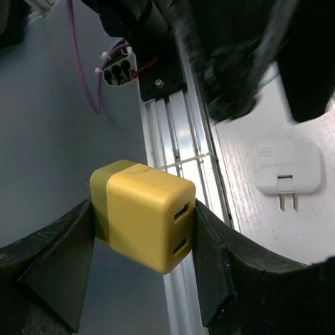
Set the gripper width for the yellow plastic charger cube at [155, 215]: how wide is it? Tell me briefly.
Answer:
That'd be about 4.9 cm.
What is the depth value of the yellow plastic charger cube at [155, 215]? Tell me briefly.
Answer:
Depth: 11.1 cm.
